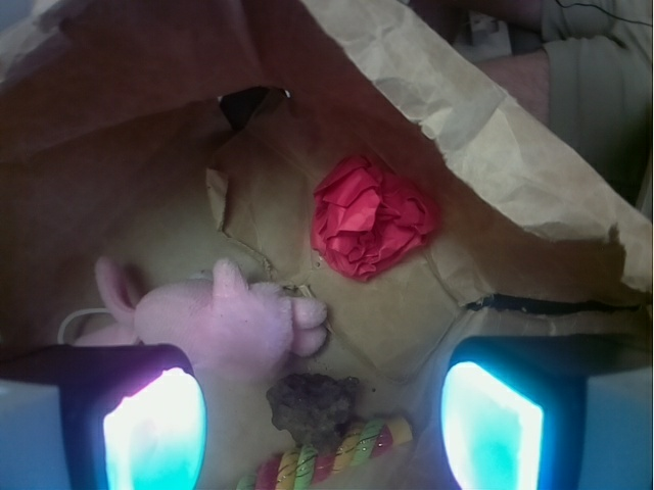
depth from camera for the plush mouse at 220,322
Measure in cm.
Estimated at 13.0 cm.
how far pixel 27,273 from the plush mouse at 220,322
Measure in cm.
The distance is about 8.9 cm.
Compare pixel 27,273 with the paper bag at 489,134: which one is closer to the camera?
The paper bag at 489,134 is nearer.
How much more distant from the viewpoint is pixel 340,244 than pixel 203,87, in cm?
My estimate is 3.0 cm.
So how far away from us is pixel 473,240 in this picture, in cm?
The depth is 15.7 cm.
